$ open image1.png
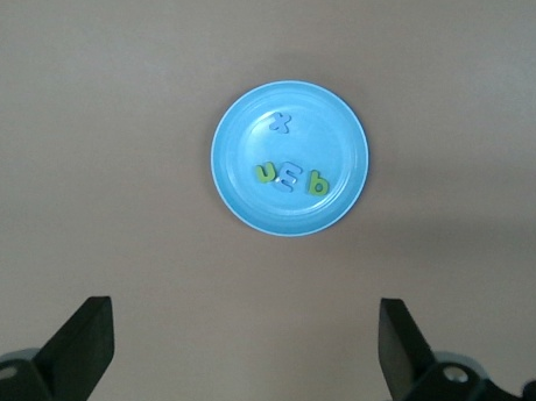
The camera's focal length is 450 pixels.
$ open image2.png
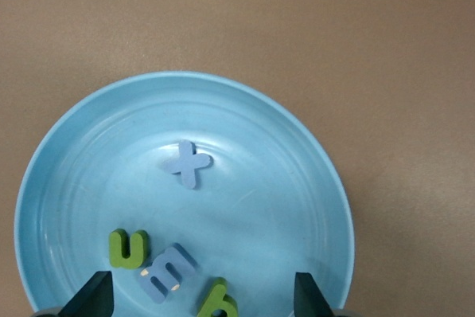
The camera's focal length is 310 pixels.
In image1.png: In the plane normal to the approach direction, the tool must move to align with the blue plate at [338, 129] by 0.093 meters right and 0.056 meters up.
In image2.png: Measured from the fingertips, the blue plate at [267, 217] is 0.059 meters away.
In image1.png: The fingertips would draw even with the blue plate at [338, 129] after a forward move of 0.427 meters.
